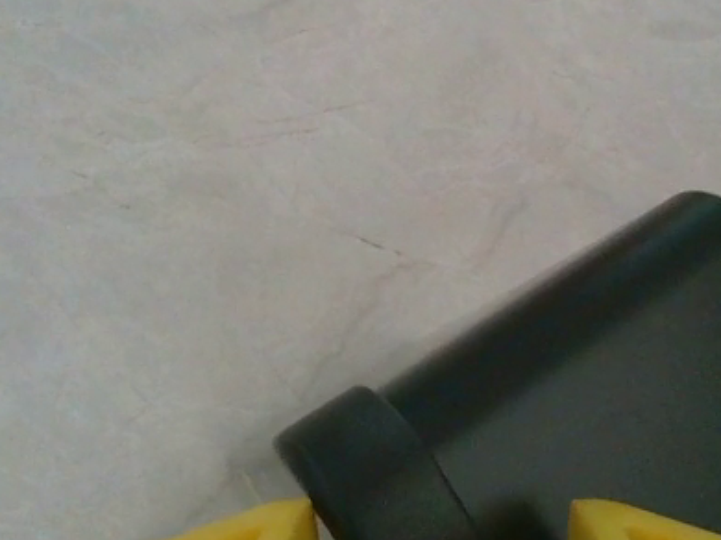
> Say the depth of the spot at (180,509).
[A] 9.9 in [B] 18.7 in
[A]
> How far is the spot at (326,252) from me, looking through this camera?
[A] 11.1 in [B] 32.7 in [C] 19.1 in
[A]
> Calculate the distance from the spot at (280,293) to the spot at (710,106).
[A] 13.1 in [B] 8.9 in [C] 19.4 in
[B]
